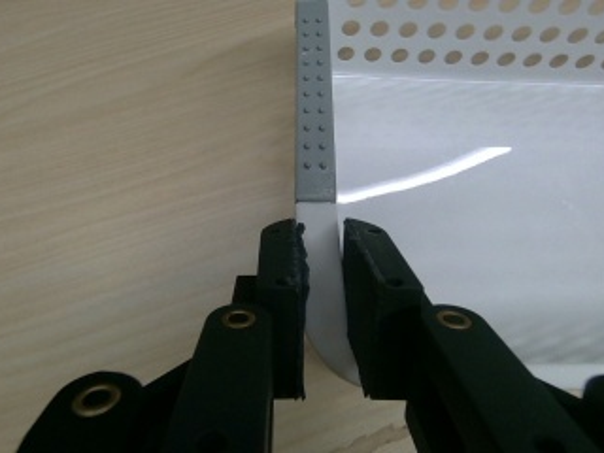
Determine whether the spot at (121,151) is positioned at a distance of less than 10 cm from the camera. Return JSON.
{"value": false}

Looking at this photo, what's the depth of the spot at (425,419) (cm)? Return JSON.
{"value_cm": 7.3}

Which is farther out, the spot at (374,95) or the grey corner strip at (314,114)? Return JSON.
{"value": "spot at (374,95)"}

